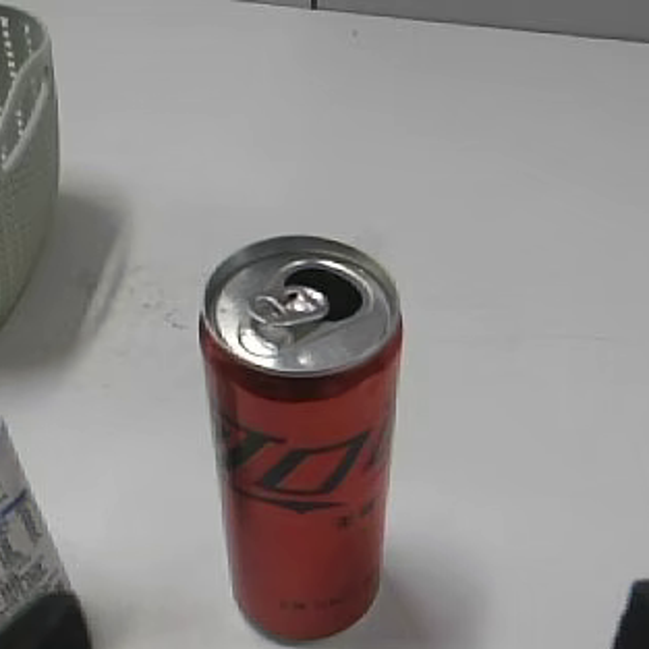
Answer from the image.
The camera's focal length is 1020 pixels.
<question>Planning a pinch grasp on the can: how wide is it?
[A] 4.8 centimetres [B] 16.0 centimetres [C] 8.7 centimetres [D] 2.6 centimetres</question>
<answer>[A]</answer>
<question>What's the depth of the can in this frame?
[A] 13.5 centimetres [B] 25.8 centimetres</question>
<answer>[B]</answer>
